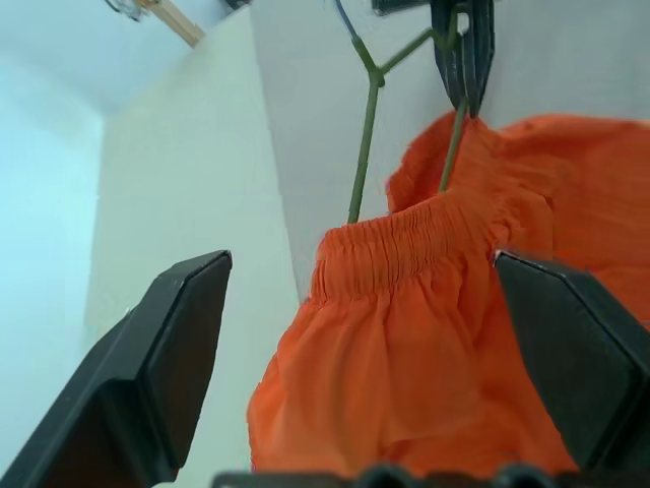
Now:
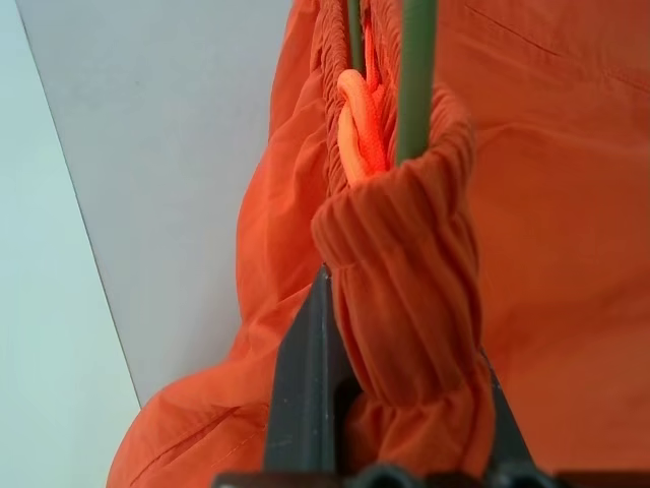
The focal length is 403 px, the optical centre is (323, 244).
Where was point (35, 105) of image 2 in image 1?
[266, 194]
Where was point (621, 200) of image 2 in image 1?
out of view
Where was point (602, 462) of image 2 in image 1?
out of view
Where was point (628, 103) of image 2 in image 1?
out of view
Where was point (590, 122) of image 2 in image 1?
out of view
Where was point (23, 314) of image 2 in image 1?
[243, 327]
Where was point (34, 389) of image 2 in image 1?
[242, 377]
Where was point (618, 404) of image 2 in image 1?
out of view
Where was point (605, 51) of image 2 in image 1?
out of view
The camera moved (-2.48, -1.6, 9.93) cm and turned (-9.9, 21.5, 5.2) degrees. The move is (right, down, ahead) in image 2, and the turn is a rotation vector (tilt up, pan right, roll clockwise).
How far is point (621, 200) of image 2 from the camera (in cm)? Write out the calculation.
In image 1: out of view, so can't triangulate
Estimated depth ≈ 18.3 cm
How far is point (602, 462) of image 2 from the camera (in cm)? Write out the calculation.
In image 1: out of view, so can't triangulate
Estimated depth ≈ 15.9 cm
